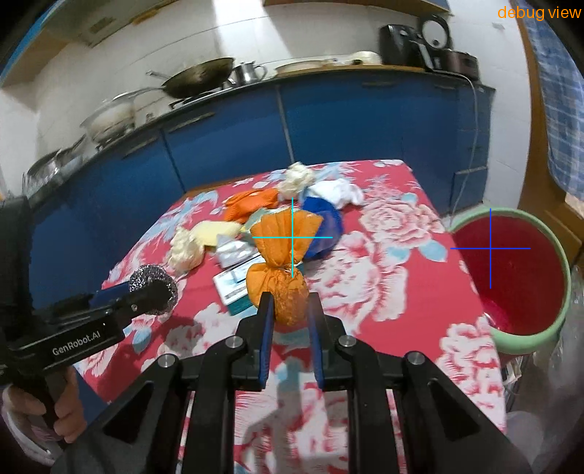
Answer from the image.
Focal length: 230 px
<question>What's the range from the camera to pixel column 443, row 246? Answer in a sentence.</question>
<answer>The distance between the lens and pixel column 443, row 246 is 21.7cm.</answer>
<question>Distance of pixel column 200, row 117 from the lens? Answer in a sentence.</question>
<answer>The distance from the camera to pixel column 200, row 117 comes out to 56.3cm.</answer>
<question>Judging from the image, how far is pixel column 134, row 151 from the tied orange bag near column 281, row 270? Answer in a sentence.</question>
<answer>The actual distance between pixel column 134, row 151 and the tied orange bag near column 281, row 270 is close to 73.3cm.</answer>
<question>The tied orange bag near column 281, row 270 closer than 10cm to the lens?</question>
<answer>no</answer>
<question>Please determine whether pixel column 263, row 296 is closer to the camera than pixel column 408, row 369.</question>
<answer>no</answer>
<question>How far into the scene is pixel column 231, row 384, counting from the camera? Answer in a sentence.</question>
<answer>The camera sees pixel column 231, row 384 at a depth of 6.2cm.</answer>
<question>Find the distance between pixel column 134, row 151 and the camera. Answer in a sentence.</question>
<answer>The distance from the camera to pixel column 134, row 151 comes out to 56.0cm.</answer>
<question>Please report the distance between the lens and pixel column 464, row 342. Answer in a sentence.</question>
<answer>The range from the camera to pixel column 464, row 342 is 12.9cm.</answer>
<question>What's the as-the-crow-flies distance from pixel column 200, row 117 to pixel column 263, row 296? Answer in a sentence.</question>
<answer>The actual distance between pixel column 200, row 117 and pixel column 263, row 296 is close to 65.6cm.</answer>
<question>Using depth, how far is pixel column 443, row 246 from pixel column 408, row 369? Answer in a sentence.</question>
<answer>Pixel column 443, row 246 and pixel column 408, row 369 sit about 21.1cm from each other.</answer>
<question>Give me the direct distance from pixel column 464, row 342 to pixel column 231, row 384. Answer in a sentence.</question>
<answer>A string stretched from pixel column 464, row 342 to pixel column 231, row 384 would measure 18.0cm.</answer>
